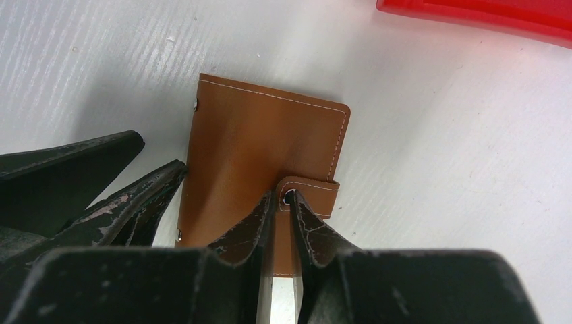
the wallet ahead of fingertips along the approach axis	3 centimeters
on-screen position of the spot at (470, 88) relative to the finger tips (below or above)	above
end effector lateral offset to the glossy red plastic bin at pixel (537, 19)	right by 11 centimeters
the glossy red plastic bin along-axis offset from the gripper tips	5 centimeters
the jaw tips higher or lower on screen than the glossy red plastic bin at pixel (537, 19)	lower
